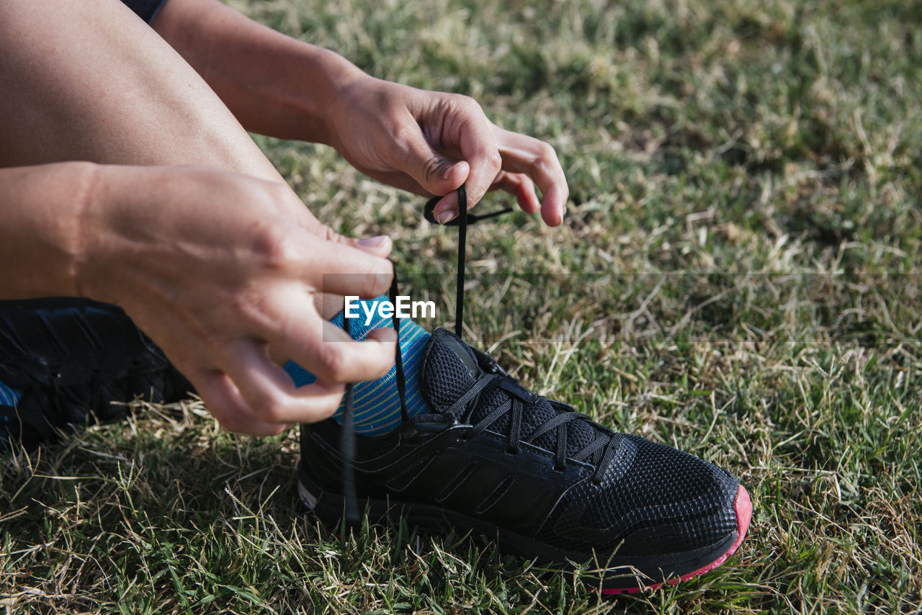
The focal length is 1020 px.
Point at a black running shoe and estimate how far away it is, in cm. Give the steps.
Location: (531, 477)
Edge pixels: (306, 425), (745, 528)
Size in the image = sqrt((745 - 306)^2 + (528 - 425)^2) = 451 px
Real size: about 24.5 cm
Depth = focal length * real size / size in the image = 1020 * 24.5 / 451 = 55.4 cm
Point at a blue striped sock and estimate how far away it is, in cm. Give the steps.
Location: (382, 389)
Edge pixels: (369, 433), (386, 297)
Size in the image = sqrt((386 - 369)^2 + (433 - 297)^2) = 137 px
Real size: about 7.6 cm
Depth = focal length * real size / size in the image = 1020 * 7.6 / 137 = 56.6 cm
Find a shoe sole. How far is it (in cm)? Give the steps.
Location: (530, 546)
Edge pixels: (302, 498), (726, 557)
Size in the image = sqrt((726 - 302)^2 + (557 - 498)^2) = 428 px
Real size: about 23.8 cm
Depth = focal length * real size / size in the image = 1020 * 23.8 / 428 = 56.7 cm
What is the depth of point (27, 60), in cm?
51.5
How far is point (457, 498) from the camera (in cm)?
56.3
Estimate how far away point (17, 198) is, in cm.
42.3
